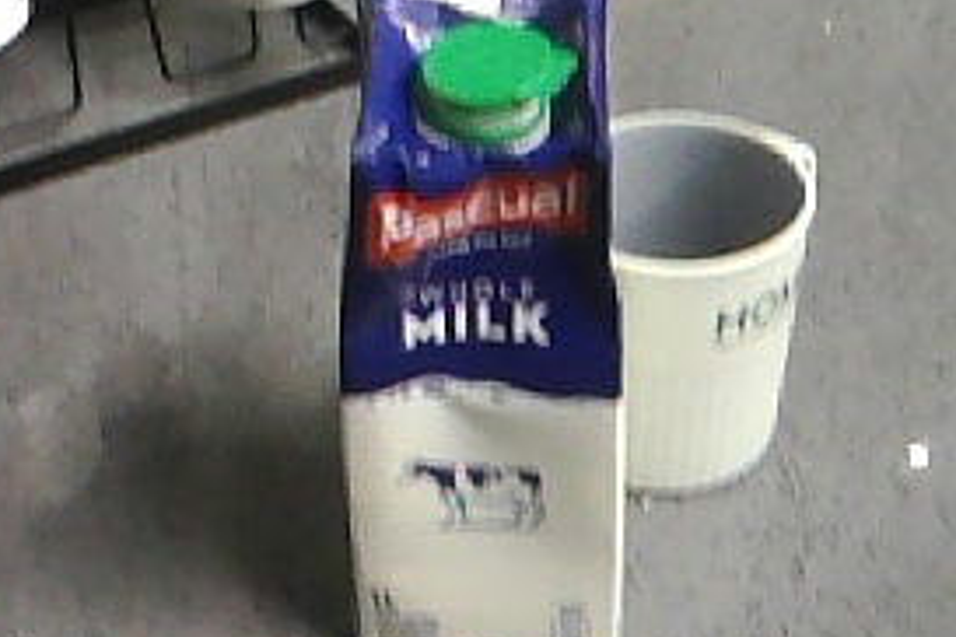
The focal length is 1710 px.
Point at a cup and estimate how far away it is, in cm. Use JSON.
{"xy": [712, 187], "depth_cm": 55.3}
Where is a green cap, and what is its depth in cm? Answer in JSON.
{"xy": [492, 75], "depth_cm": 38.3}
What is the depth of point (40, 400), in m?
0.598
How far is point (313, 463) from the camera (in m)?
0.567
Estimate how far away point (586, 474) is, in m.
0.441
